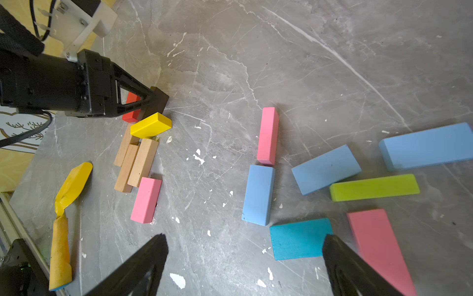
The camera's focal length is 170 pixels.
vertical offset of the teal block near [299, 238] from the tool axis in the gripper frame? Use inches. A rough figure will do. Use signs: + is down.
2

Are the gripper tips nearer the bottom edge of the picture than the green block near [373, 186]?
yes

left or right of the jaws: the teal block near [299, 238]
right

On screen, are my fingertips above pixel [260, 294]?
yes

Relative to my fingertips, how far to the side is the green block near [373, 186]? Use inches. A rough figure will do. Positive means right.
4

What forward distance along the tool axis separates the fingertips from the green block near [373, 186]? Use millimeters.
52

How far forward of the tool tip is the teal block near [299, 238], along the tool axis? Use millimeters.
47

